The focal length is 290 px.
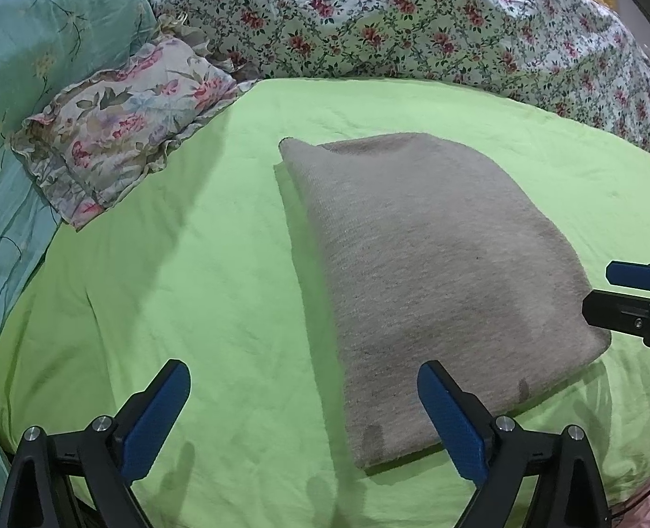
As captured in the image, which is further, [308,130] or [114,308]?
[308,130]

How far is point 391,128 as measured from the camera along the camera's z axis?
39.5 centimetres

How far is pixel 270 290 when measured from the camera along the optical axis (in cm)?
24.4

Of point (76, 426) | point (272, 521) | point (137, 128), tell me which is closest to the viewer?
point (272, 521)

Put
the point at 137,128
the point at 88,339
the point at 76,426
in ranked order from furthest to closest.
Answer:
the point at 137,128 → the point at 88,339 → the point at 76,426

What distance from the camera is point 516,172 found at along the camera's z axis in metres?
0.339

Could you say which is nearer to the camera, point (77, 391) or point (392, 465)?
point (392, 465)

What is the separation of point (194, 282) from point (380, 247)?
6.88 inches

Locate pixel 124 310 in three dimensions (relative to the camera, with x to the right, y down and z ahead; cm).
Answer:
(-19.6, 4.3, 23.3)

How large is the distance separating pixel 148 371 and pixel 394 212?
0.758ft

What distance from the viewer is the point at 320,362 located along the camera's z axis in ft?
0.667

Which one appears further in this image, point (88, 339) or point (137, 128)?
point (137, 128)

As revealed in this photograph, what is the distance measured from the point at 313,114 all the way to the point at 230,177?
18.0cm

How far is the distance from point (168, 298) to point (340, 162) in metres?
0.212

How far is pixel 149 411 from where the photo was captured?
0.236ft

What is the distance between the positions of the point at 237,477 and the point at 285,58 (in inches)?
25.92

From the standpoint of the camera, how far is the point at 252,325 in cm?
22.4

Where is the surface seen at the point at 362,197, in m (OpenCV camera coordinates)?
(0.029, -0.051, 0.217)

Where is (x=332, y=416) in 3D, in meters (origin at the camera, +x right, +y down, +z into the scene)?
(0.006, 0.104, 0.179)

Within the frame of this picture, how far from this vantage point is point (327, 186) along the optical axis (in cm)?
23.6

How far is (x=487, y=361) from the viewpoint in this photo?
0.507 ft

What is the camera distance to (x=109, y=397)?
17.5 centimetres

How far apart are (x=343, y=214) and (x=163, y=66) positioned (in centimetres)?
46.7
